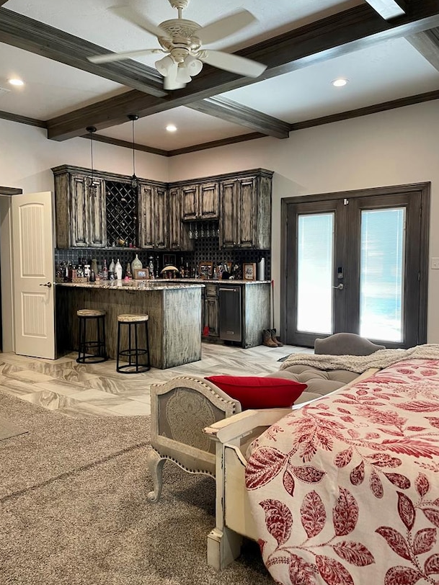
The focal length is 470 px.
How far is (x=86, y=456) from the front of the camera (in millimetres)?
2988

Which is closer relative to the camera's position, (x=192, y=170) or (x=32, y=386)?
(x=32, y=386)

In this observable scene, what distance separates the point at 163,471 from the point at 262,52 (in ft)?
12.0

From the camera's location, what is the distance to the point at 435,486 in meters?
1.33

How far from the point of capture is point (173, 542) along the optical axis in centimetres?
206

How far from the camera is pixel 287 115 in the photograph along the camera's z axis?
248 inches

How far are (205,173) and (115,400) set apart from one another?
15.8 ft

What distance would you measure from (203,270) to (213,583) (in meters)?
6.44

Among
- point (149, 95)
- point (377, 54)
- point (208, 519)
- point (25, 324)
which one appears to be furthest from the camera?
point (25, 324)

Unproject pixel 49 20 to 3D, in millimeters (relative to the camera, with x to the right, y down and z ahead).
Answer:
(-1407, -2251, 3840)

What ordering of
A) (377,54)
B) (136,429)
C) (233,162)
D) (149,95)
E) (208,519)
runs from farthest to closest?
(233,162) → (149,95) → (377,54) → (136,429) → (208,519)

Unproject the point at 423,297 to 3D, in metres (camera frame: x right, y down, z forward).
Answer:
(2.46, 0.06, 5.61)

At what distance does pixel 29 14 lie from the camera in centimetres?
374

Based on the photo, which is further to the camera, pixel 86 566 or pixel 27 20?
pixel 27 20

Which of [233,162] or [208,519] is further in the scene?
[233,162]

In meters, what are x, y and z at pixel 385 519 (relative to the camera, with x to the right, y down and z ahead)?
(0.49, 0.67, 1.38)

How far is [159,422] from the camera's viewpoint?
2349 millimetres

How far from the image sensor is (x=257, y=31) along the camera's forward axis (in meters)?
4.01

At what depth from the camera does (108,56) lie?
3472 mm

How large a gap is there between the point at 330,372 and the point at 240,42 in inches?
120

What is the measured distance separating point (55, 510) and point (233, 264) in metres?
5.59

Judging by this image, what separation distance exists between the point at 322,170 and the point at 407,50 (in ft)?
7.32

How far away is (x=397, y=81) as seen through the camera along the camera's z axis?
5.08 metres
